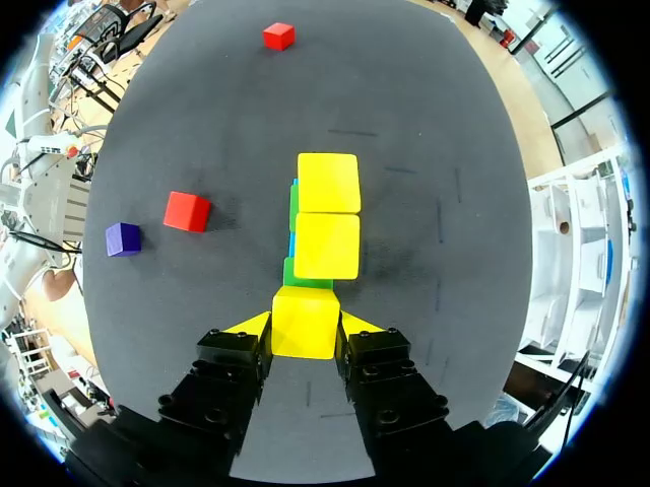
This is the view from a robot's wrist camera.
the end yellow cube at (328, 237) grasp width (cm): 3
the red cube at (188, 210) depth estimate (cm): 16
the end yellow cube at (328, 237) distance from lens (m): 0.10
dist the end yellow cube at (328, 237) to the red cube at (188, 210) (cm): 12
